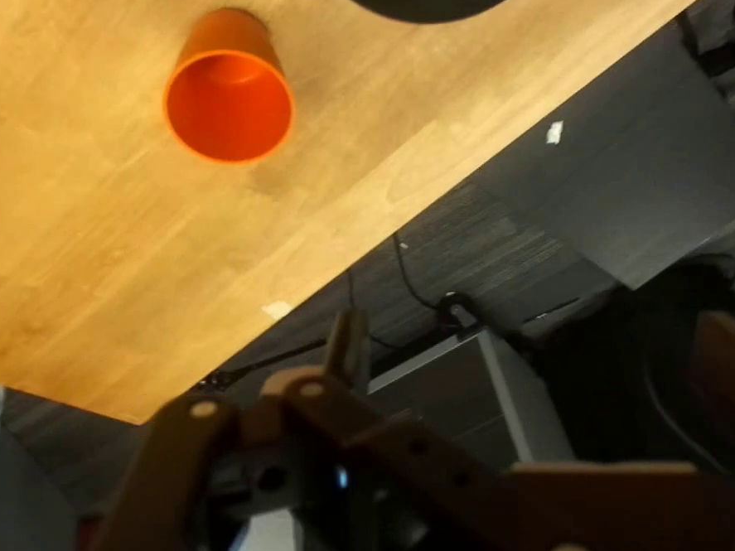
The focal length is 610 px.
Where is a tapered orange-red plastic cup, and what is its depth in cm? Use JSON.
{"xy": [229, 99], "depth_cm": 42.4}
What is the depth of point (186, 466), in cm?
9.3
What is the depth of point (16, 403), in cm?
175.2
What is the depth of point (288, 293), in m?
0.619
